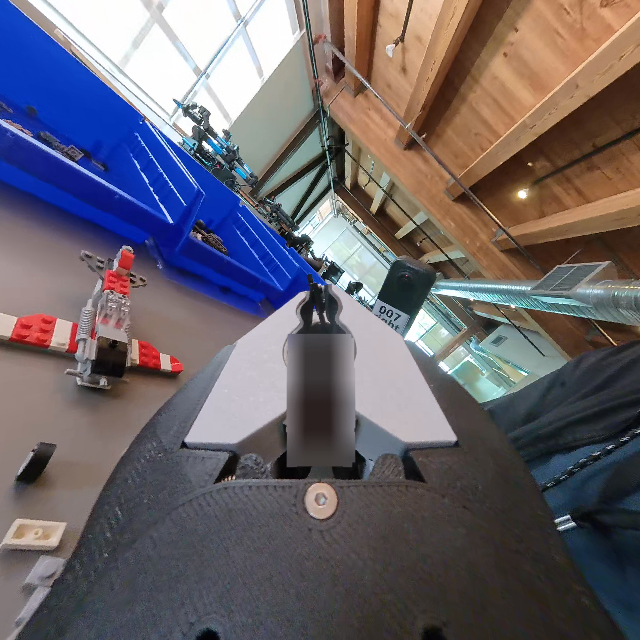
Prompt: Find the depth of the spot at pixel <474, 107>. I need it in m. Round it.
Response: Estimated at 3.2m.

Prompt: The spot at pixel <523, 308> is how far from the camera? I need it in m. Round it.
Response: Roughly 4.5m.

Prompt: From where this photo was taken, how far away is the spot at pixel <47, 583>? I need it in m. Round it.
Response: I'd say 0.1m.

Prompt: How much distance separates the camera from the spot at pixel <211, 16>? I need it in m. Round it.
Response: The camera is 2.7m from the spot at pixel <211, 16>.

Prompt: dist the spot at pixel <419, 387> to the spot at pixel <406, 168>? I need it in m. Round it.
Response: Just about 5.4m.

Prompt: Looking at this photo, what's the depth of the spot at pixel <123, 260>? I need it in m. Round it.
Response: I'd say 0.2m.

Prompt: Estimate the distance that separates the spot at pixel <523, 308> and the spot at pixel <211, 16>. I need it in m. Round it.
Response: Just about 5.6m.

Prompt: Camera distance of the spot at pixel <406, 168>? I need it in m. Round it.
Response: Somewhere near 4.6m.

